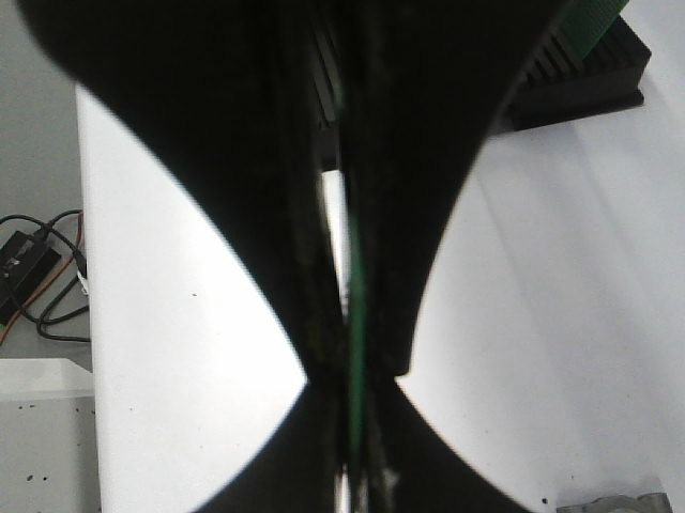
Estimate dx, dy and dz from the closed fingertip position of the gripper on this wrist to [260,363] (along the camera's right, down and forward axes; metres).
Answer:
(-0.047, 0.033, 0.169)

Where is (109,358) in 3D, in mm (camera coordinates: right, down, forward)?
(-129, 62, 288)

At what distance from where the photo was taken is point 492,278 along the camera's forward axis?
0.304m

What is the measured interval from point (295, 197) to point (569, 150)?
316 millimetres

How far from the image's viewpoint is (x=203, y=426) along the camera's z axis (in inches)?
10.76

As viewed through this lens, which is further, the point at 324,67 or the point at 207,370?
the point at 324,67

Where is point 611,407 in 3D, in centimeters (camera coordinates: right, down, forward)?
(13.8, 8.4, 27.4)

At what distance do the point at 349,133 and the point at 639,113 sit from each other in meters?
0.347

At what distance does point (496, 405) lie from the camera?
27.6cm

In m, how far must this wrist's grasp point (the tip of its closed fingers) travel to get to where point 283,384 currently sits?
0.174

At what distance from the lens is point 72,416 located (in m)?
0.591

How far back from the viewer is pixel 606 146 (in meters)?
0.338

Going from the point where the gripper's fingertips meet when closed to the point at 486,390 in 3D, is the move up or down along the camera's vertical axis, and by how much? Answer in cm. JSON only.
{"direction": "down", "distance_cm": 4.5}

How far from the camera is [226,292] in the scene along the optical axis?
303 mm

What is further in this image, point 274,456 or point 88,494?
point 88,494

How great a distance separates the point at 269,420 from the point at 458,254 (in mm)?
141

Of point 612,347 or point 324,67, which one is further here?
point 324,67

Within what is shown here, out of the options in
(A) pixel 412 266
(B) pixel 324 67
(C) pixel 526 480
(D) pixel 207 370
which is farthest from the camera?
(B) pixel 324 67

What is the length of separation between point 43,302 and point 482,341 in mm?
972

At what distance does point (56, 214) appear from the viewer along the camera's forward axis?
1113mm

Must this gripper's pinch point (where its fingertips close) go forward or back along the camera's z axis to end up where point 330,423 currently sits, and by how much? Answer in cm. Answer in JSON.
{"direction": "back", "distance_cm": 3.4}

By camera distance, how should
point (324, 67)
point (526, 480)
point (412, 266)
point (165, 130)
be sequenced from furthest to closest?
1. point (324, 67)
2. point (526, 480)
3. point (412, 266)
4. point (165, 130)

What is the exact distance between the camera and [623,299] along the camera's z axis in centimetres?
29.8

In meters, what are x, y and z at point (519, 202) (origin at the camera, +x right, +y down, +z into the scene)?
(0.106, -0.026, 0.323)

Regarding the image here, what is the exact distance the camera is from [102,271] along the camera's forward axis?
308mm

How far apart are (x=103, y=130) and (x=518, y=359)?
0.296m

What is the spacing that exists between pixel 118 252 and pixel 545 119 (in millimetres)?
282
